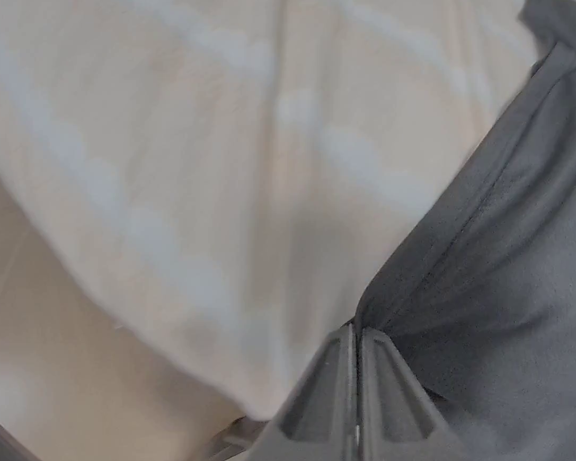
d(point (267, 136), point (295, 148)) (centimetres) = 1.1
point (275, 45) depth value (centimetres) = 10.3
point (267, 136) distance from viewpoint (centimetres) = 9.8
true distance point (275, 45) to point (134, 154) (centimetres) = 7.2
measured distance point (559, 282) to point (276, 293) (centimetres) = 12.6
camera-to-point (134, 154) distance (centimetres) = 9.9
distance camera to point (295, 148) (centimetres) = 9.7
